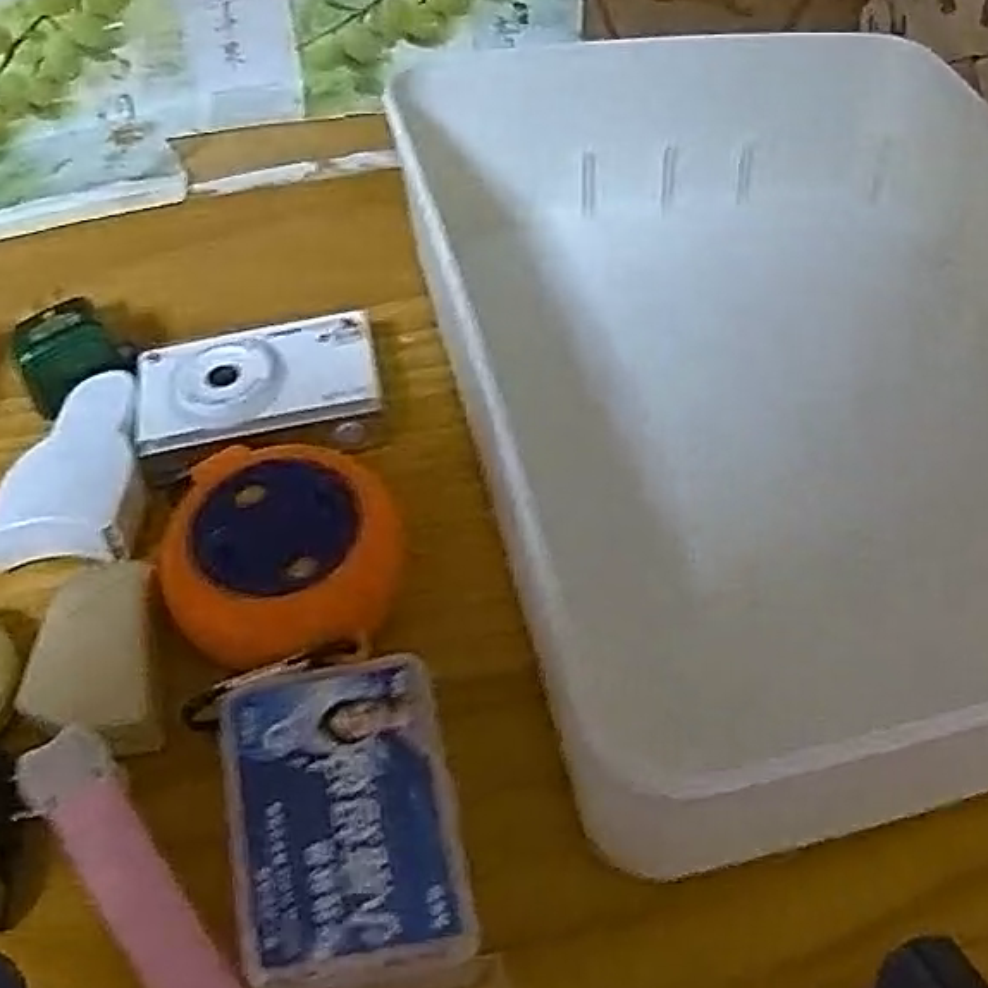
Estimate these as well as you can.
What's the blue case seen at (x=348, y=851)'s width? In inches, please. Best guess: 2.3 inches.
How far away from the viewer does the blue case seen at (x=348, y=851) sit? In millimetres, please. 270 millimetres.
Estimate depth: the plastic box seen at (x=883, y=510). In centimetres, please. 36.0 centimetres from the camera.
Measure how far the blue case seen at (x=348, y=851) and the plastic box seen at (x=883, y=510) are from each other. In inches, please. About 8.9 inches apart.
